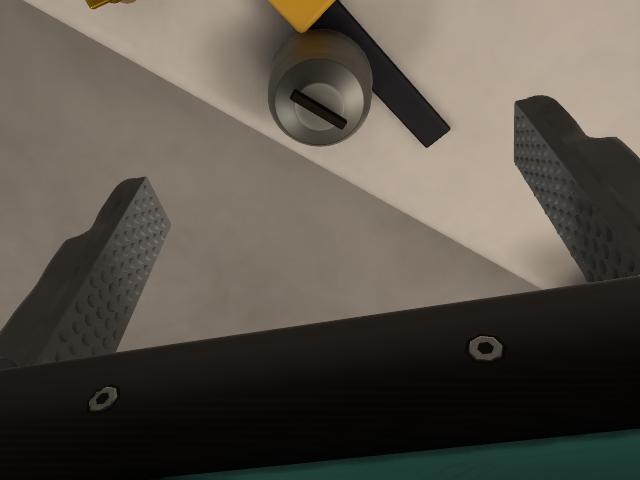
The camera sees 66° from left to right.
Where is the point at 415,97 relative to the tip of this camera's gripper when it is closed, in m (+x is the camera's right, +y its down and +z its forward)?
(0.050, -0.056, 0.117)

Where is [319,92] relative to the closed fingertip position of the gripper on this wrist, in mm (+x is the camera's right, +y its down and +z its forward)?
(-2, -48, 81)

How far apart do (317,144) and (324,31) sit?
5.5 cm

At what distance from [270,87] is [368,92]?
0.048 m

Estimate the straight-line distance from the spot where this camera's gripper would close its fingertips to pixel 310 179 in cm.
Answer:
108.1

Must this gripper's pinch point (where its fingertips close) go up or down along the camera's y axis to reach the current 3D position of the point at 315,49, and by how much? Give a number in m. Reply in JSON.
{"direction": "up", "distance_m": 0.067}

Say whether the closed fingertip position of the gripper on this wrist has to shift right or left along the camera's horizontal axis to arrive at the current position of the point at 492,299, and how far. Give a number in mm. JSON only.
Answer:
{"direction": "right", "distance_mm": 21}

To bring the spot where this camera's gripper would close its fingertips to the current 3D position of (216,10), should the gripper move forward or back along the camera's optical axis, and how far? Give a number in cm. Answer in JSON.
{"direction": "forward", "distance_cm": 9.5}

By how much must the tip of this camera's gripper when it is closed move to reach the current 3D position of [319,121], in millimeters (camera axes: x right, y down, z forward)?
(-2, -36, 90)

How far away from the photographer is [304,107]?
0.761 ft

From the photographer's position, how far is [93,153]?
1191 mm

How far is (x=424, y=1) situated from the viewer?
241mm

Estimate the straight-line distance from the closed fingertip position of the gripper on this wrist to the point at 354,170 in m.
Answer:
0.151

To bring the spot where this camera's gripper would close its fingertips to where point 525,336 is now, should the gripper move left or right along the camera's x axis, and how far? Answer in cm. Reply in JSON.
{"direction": "right", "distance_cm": 2.3}

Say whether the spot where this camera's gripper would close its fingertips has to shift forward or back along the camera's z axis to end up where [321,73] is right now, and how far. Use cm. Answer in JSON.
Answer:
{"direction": "forward", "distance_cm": 7.7}

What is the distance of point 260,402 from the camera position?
6.0 cm

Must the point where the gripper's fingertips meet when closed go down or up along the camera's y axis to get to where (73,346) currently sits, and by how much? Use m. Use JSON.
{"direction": "down", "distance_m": 0.045}

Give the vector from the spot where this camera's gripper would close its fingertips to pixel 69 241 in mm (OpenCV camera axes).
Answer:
(-68, 22, -22)

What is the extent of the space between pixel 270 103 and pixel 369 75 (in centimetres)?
5.2

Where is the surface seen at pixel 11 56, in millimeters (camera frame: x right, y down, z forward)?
(-664, -395, 1053)
